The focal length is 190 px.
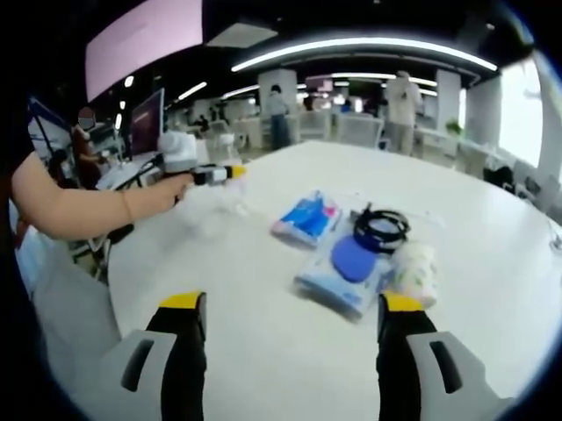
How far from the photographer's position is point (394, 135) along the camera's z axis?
6.798 feet

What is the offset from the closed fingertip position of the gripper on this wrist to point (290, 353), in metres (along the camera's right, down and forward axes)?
(-0.011, 0.105, 0.041)

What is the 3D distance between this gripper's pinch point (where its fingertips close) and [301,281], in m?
0.110

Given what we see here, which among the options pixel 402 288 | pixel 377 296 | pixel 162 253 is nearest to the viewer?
pixel 402 288

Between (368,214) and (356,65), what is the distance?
5686 mm

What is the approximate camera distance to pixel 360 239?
0.300 meters

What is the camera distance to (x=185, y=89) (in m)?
4.030

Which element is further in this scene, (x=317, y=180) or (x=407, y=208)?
(x=317, y=180)

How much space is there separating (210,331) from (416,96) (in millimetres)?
2762

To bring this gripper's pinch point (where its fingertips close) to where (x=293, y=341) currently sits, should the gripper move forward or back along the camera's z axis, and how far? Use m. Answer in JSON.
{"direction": "forward", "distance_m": 0.054}

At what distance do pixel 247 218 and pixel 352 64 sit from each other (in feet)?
18.799

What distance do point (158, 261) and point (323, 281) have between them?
317 mm

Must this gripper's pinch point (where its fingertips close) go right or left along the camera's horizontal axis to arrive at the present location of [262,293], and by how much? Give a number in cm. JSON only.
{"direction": "left", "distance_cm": 5.1}

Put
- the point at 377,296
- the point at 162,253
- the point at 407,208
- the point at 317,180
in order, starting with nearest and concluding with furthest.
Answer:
the point at 377,296, the point at 162,253, the point at 407,208, the point at 317,180

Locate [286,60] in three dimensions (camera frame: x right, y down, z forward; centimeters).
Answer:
(-9.4, -441.7, 402.8)

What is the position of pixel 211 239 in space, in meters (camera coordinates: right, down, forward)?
(-0.161, 0.052, 0.355)

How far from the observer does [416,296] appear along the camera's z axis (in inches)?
6.43

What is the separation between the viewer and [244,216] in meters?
0.419

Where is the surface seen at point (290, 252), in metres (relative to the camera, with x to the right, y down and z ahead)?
(0.001, 0.066, 0.313)

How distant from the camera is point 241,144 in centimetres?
333.3

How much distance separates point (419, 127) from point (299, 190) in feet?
8.878

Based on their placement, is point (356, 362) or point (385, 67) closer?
point (356, 362)

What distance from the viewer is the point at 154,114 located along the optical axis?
0.446m

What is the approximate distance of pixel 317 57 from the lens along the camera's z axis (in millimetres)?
3787

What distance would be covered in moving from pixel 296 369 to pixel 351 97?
3.500 meters

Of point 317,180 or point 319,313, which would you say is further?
point 317,180

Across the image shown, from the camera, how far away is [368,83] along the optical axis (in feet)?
7.601
